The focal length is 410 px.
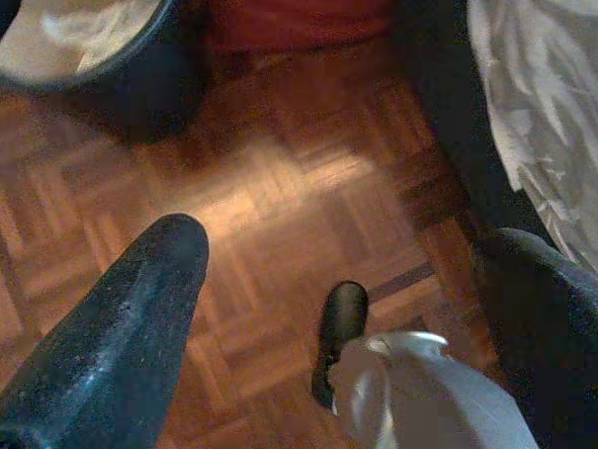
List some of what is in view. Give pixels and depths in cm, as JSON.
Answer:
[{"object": "parquet floor", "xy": [259, 182], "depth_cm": 70.5}]

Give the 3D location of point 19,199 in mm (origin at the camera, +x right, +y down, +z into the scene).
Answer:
(-471, -42, 706)

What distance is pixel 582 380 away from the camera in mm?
63

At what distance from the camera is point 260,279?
68.6 cm

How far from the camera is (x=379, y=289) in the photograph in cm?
68.2

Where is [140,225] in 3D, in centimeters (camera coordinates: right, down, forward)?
(-26.7, 0.1, 70.3)

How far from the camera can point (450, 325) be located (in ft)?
2.237

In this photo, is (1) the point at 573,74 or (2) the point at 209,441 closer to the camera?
(1) the point at 573,74

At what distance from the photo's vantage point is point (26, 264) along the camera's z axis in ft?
2.292

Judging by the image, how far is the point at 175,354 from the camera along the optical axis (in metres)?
0.080

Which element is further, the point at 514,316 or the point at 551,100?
the point at 551,100

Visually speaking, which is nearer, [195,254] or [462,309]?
[195,254]

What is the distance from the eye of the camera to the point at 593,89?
1.222 feet

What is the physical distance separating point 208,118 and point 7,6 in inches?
11.56

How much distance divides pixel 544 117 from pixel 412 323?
37.8 centimetres

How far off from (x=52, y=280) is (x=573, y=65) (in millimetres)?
782

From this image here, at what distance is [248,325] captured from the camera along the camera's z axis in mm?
681

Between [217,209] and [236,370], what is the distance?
0.874 ft
